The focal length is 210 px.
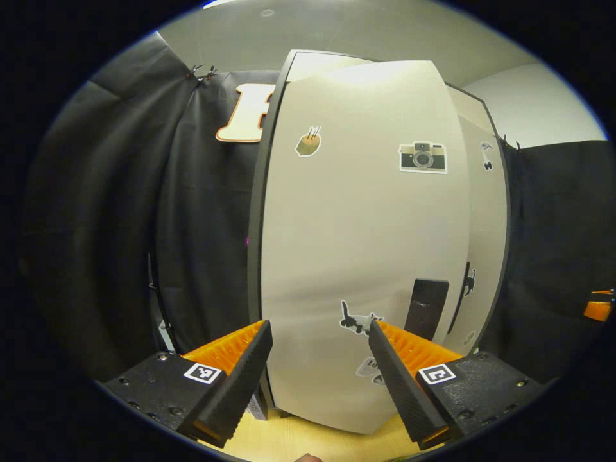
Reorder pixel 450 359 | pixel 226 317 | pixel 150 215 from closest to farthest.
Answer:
1. pixel 450 359
2. pixel 150 215
3. pixel 226 317

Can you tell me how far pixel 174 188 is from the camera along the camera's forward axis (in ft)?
1.86

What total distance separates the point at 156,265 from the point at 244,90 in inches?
30.81

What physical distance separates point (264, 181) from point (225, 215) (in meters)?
0.41

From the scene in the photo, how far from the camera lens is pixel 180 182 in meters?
0.58

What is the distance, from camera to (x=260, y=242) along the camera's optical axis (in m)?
0.28

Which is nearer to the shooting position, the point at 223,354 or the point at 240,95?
the point at 223,354

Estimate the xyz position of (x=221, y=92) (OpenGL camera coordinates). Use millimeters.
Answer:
(-354, 620, -576)

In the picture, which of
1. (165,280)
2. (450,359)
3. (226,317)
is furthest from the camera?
(226,317)

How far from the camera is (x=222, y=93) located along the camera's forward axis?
577 mm

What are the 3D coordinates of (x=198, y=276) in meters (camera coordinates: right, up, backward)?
(-0.379, -0.174, -0.620)

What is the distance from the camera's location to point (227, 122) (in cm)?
58.8

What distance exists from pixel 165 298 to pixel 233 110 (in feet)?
2.62

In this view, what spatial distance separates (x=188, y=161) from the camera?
1.912 ft

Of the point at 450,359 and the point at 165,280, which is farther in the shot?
the point at 165,280

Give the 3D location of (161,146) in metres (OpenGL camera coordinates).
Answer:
(-0.486, 0.312, -0.488)

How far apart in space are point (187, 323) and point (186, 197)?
0.52 meters

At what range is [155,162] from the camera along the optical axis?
1.586 feet

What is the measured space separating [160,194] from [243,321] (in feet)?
1.92

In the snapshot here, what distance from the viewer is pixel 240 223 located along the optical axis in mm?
646

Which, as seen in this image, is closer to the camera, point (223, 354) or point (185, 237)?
point (223, 354)

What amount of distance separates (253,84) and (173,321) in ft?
3.49

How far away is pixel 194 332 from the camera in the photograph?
23.96 inches
